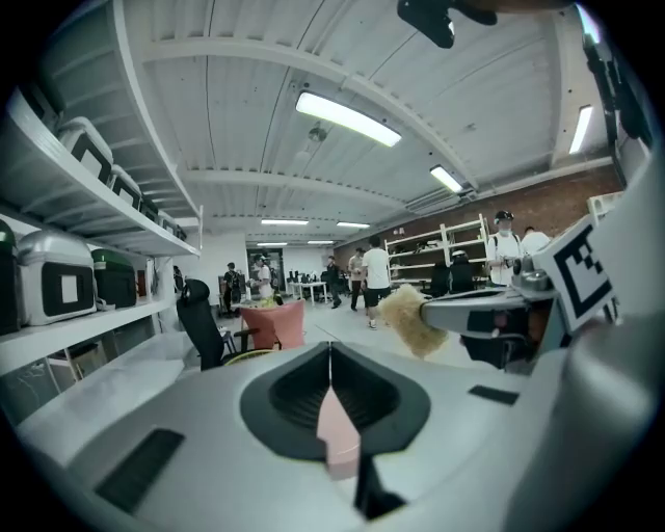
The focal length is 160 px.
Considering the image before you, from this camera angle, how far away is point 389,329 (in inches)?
100.43

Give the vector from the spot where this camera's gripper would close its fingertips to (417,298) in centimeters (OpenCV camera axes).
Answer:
(9.2, -1.6, 5.6)

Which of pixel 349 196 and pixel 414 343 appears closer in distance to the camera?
pixel 414 343

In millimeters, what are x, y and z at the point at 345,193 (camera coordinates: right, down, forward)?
(305, -1524, 3103)

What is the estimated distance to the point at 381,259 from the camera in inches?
98.04

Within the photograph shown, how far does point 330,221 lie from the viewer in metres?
4.940

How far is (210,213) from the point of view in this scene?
320.0cm

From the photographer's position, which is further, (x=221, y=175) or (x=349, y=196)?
(x=349, y=196)

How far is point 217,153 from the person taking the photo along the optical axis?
5.292ft

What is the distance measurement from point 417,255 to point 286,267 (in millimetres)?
4123

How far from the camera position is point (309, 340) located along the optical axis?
8.015ft

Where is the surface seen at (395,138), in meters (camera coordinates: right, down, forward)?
(0.722, -1.435, 1.401)

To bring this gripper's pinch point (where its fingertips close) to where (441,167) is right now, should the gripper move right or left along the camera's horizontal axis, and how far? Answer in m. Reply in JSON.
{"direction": "right", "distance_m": 1.724}

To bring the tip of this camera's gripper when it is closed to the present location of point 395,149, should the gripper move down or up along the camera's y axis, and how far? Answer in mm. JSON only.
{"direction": "up", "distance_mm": 1873}

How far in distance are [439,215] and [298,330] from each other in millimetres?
4651

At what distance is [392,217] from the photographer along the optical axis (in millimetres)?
4989

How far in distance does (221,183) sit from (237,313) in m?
3.597

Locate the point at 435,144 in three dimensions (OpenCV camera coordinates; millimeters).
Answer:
(1451, -1685, 1606)

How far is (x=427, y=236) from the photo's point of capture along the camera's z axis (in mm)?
3928

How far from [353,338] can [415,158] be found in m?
3.203

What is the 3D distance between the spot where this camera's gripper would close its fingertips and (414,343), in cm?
11.5

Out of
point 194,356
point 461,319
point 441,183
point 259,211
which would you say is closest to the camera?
point 461,319

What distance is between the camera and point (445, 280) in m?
3.147

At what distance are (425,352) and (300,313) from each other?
1.480m

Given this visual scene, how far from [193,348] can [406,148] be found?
11.355ft

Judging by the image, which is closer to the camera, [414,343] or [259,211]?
[414,343]

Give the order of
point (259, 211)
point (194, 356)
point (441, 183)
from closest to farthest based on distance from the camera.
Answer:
1. point (194, 356)
2. point (441, 183)
3. point (259, 211)
